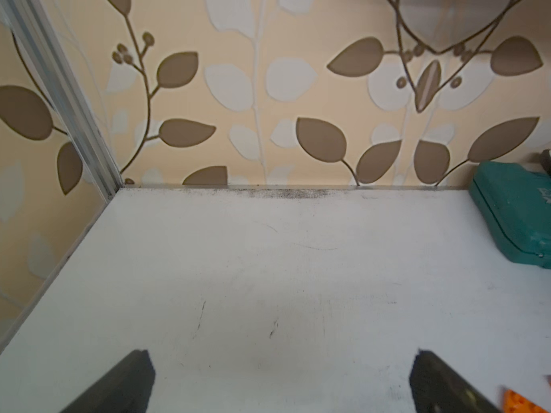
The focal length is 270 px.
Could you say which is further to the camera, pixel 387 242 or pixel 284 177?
pixel 284 177

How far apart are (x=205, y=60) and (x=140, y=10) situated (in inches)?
4.04

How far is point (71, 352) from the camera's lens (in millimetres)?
309

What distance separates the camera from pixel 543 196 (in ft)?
1.275

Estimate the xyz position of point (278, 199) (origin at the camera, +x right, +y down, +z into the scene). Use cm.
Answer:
(0.6, -1.1, 49.0)

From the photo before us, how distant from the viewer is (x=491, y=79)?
1.381 ft

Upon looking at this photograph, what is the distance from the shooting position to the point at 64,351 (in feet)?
1.014

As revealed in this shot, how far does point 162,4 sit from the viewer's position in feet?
1.276

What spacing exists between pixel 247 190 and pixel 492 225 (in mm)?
405

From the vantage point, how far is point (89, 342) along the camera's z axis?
31.5 cm

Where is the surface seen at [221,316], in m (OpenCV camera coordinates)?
(-0.067, 0.129, 0.332)

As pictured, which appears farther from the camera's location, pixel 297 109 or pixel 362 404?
pixel 297 109

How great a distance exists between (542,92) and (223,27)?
1.687 feet

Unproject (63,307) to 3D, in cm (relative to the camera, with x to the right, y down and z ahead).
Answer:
(-27.3, 12.3, 34.9)

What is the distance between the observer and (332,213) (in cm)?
45.9

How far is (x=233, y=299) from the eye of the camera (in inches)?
13.72

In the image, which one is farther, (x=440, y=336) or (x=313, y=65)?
(x=313, y=65)

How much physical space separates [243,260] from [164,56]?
0.322 m

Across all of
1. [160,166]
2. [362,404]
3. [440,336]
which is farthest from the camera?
[160,166]

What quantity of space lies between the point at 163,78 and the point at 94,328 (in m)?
0.359

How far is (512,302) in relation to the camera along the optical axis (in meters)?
0.331

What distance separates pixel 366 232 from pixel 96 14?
0.507 m

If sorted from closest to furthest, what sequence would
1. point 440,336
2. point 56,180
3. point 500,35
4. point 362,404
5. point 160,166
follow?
1. point 362,404
2. point 440,336
3. point 500,35
4. point 56,180
5. point 160,166
